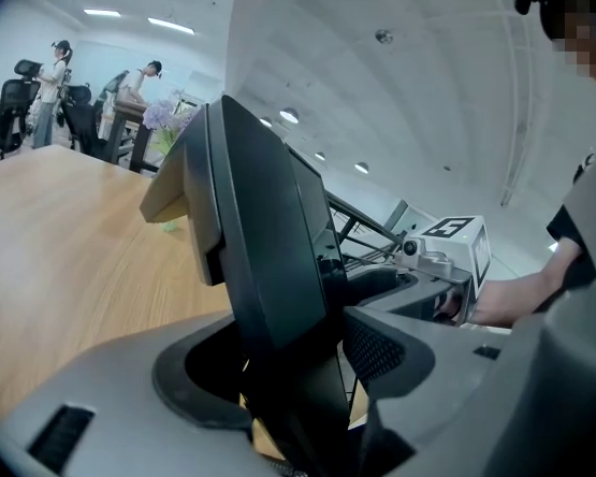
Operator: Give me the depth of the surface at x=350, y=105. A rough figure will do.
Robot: 323 cm.
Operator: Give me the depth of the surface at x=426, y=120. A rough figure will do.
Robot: 242 cm.
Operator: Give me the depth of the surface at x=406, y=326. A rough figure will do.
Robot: 7 cm.
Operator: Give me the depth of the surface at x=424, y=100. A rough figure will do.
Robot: 201 cm.
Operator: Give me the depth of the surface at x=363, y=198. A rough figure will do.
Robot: 604 cm.
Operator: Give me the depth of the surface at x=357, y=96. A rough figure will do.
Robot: 284 cm.
